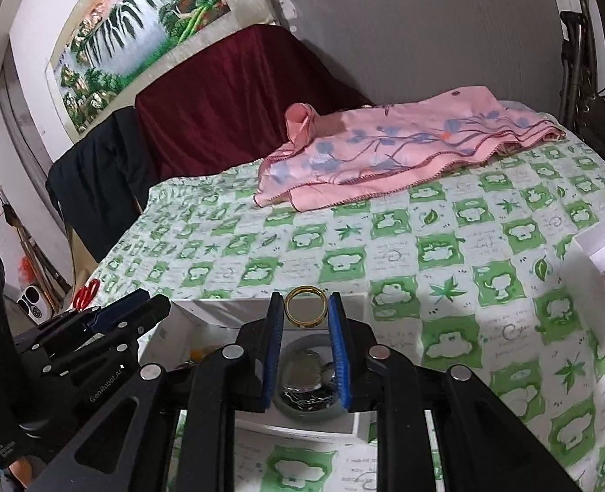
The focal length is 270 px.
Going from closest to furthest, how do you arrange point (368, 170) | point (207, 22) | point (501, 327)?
1. point (501, 327)
2. point (368, 170)
3. point (207, 22)

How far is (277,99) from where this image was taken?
1.495 feet

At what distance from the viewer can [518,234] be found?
0.199 m

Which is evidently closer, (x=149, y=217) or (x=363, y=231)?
(x=363, y=231)

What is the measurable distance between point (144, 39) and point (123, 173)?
462 mm

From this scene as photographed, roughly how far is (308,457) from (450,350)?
0.397ft

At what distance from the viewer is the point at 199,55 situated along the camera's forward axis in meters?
0.430

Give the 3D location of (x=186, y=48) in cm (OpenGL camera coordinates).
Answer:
(-33.5, 56.0, -56.0)

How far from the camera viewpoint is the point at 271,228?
1.145 feet

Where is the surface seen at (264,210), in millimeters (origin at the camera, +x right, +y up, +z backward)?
(-56, 52, -387)

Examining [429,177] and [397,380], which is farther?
[429,177]

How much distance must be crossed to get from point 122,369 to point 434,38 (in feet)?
2.539

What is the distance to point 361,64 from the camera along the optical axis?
0.549m

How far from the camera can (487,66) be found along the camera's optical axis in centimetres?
43.5

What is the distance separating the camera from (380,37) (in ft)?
1.591

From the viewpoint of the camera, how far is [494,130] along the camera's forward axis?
11.90 inches

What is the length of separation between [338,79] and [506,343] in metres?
0.673

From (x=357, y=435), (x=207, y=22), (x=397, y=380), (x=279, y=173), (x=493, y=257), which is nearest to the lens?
(x=397, y=380)

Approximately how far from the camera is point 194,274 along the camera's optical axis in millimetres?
329

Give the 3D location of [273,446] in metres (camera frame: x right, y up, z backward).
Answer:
(-0.020, -0.140, -0.148)

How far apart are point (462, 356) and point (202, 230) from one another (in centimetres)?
39.5

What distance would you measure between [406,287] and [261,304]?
0.120 m

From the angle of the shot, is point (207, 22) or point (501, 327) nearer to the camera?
point (501, 327)
